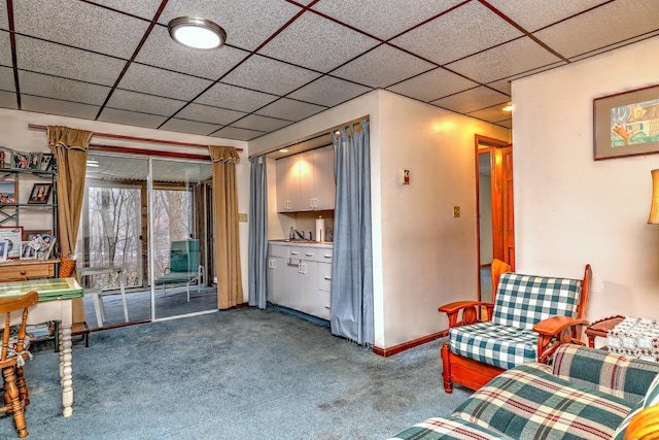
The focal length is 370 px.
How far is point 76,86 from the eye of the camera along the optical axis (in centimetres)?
322

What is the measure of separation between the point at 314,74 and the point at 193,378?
2.63 meters

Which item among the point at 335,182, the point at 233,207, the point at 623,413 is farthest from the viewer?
the point at 233,207

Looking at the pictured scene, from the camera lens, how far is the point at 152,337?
4039 millimetres

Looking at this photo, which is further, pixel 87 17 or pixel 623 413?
pixel 87 17

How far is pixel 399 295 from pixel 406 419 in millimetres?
1380

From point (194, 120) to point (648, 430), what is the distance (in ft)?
14.8

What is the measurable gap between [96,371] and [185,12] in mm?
2864

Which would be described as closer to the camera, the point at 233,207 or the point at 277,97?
the point at 277,97

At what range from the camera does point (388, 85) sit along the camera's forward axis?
334cm

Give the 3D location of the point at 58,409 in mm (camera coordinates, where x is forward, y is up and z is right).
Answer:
(2480, -1256, -1799)

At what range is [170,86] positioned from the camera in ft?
10.7

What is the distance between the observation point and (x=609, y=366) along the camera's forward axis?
5.31ft

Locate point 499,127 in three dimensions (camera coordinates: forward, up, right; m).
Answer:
(4.77, 1.18, 2.17)

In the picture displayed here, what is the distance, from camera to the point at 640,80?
2.59 metres

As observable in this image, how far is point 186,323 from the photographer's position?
181 inches

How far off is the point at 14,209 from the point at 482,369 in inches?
181

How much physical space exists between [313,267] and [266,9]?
297cm

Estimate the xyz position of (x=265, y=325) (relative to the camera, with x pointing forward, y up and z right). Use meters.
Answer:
(4.42, -1.24, -0.76)

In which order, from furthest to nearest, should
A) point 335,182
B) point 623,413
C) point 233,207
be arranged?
point 233,207
point 335,182
point 623,413

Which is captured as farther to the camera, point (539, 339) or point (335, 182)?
point (335, 182)

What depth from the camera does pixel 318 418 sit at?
2320 mm

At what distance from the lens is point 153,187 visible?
15.7 ft
